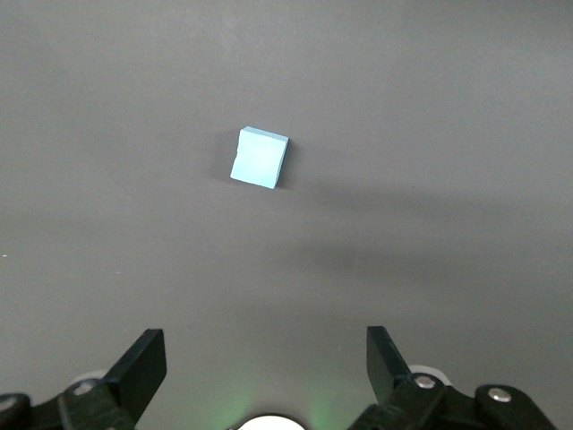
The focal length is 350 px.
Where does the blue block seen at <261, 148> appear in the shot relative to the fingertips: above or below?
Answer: above
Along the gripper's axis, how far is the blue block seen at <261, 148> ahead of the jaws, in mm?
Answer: 269
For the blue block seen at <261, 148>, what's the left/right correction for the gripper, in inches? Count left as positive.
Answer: 0.9
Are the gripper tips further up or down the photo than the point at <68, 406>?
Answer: up
